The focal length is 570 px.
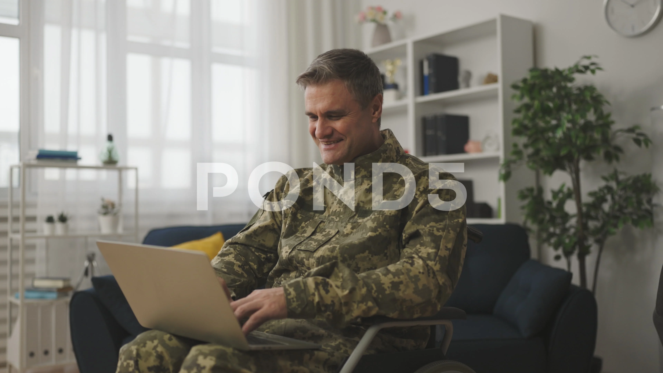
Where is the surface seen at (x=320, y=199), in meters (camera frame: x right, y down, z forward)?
(-0.03, 0.03, 1.59)

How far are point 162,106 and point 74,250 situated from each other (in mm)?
998

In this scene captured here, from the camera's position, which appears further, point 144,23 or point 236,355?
point 144,23

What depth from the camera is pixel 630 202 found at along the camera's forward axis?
8.31ft

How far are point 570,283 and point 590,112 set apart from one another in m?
1.12

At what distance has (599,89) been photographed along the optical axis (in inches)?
115

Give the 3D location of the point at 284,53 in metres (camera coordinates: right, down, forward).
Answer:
(-0.33, -0.93, 4.01)

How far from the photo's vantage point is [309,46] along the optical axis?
13.6ft

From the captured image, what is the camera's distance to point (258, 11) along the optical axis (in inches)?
155

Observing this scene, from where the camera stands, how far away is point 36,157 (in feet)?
9.45

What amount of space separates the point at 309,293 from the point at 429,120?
252 cm

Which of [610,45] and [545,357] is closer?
[545,357]

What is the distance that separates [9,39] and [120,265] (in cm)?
265

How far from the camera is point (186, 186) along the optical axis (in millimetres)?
3619

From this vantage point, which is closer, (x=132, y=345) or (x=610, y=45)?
(x=132, y=345)

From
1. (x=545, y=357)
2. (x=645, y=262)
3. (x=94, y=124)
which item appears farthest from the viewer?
(x=94, y=124)

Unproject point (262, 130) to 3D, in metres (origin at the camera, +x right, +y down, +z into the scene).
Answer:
(-0.47, -0.38, 3.92)

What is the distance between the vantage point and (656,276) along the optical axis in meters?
2.74

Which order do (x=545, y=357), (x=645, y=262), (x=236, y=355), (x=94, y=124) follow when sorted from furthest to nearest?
(x=94, y=124), (x=645, y=262), (x=545, y=357), (x=236, y=355)

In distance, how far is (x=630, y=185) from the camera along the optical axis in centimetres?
258

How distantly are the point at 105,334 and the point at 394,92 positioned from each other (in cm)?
244

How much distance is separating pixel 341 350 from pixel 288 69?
304 cm

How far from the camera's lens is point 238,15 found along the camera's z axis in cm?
387
